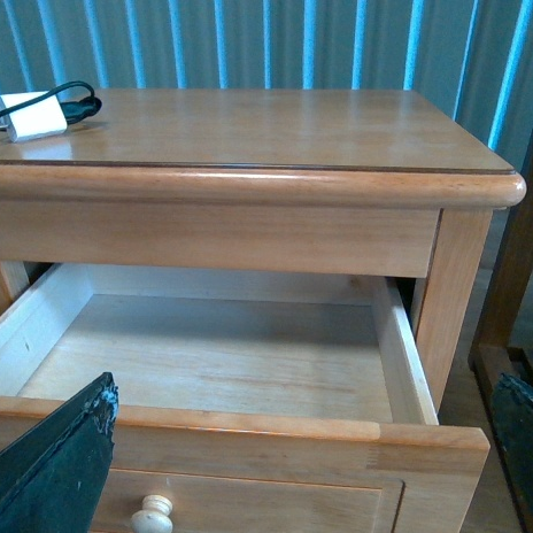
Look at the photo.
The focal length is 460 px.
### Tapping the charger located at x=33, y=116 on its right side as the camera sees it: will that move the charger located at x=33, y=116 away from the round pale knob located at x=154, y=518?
Yes

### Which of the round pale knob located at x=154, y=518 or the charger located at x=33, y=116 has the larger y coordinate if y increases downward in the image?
The round pale knob

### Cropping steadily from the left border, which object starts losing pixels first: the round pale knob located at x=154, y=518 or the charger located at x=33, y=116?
The charger

